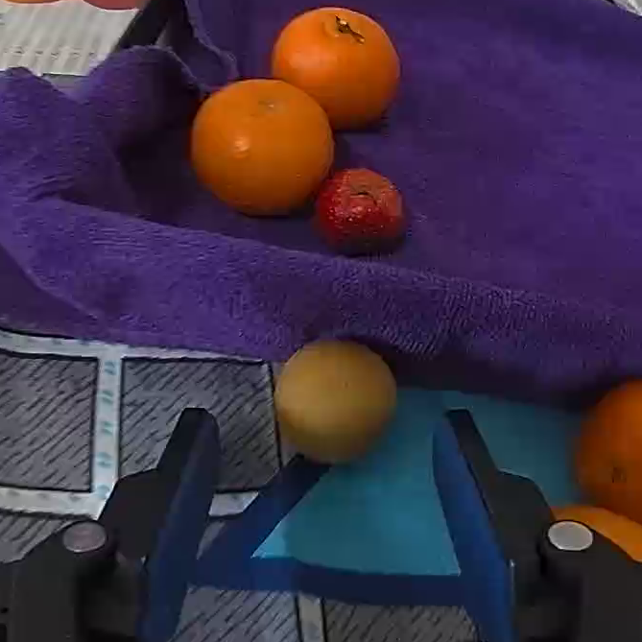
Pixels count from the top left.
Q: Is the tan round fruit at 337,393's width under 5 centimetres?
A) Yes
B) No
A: A
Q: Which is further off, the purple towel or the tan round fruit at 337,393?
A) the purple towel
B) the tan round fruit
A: A
